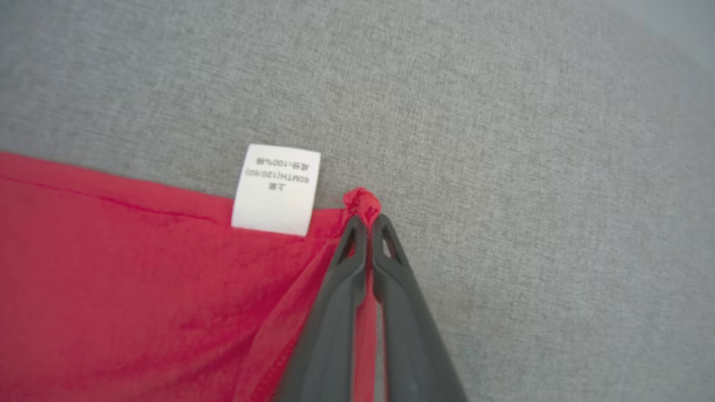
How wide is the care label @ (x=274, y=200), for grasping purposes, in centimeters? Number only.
2.7
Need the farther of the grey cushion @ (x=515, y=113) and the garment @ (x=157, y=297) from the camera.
grey cushion
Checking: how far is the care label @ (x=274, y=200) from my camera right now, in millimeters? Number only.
99
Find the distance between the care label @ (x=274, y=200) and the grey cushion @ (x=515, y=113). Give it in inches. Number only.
4.8
